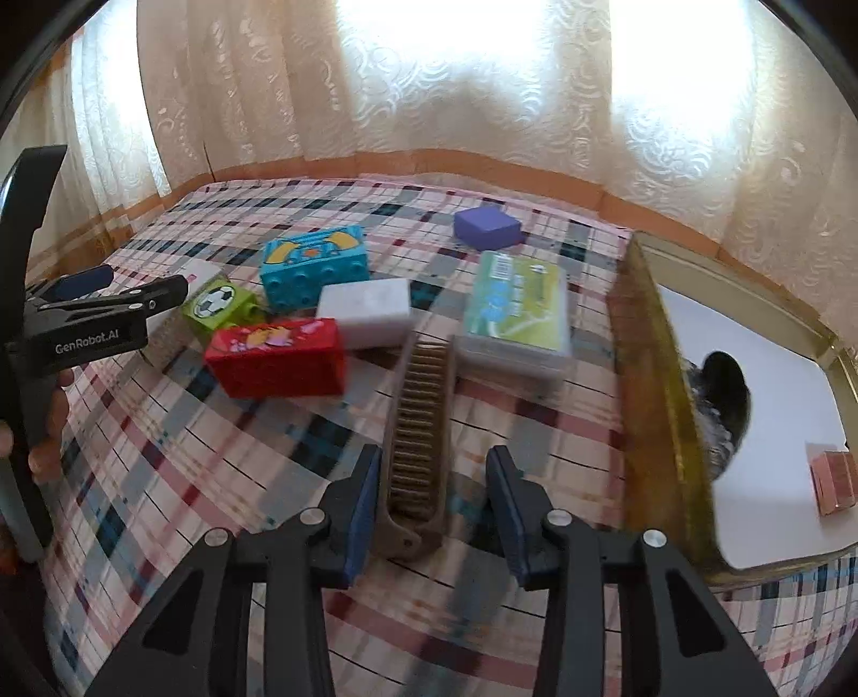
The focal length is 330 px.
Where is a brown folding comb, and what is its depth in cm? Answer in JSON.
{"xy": [415, 465], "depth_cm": 10.8}
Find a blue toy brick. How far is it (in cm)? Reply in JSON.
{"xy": [299, 265], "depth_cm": 16.3}
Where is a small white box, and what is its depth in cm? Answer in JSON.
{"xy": [370, 313], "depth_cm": 15.3}
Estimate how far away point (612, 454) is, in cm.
12.8
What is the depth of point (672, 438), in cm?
8.9
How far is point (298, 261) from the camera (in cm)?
16.6
